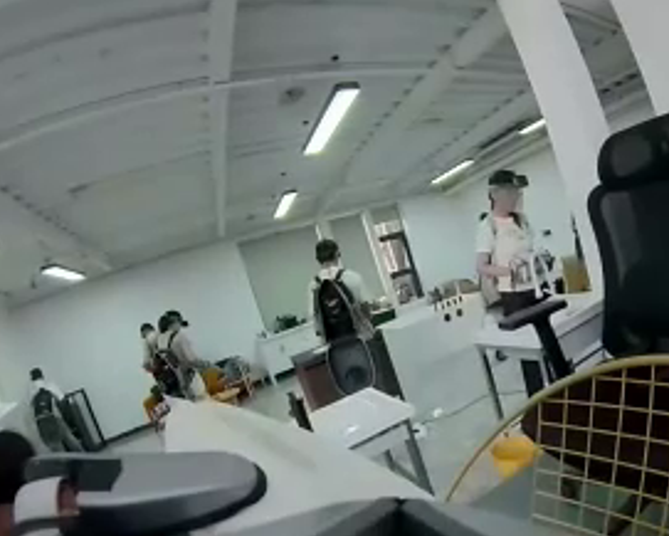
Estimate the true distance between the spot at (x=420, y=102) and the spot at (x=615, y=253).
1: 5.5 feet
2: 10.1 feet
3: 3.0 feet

2

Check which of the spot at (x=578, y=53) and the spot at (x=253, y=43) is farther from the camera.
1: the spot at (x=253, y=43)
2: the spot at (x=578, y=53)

1

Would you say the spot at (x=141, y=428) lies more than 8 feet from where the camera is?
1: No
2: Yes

2

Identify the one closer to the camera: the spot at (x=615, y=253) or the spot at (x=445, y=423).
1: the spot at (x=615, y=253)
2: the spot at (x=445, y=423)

1

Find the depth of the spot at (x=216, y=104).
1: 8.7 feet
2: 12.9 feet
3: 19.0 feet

1

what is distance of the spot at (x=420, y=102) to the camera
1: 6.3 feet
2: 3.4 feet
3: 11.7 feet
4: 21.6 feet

3

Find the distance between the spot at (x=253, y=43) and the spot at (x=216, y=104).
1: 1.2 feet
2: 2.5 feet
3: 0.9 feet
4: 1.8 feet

4

